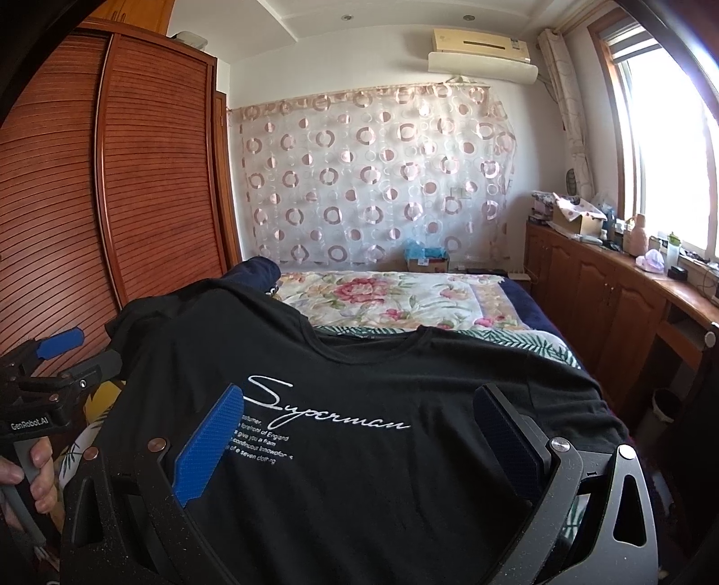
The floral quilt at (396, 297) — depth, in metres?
1.225

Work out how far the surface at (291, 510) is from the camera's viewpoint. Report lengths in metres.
0.179

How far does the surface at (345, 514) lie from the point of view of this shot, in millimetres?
176

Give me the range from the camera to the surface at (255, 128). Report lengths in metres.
1.824

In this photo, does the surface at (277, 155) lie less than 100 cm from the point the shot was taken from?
No.

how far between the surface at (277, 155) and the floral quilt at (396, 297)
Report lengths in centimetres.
155.4

